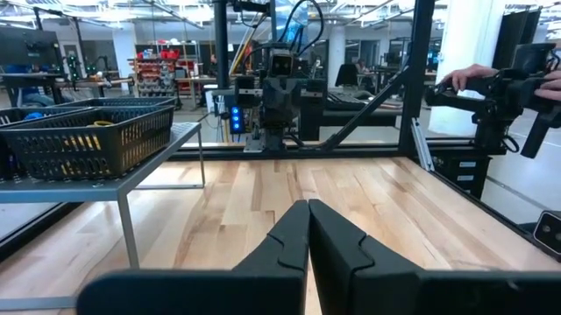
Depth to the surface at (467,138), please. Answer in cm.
85.5 cm
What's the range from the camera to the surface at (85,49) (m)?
3.920 m
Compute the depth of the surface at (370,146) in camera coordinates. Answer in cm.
81.1 cm
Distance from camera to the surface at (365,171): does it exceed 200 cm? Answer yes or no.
No
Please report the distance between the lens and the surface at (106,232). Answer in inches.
17.2 in
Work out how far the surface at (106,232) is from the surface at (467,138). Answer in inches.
37.4 in
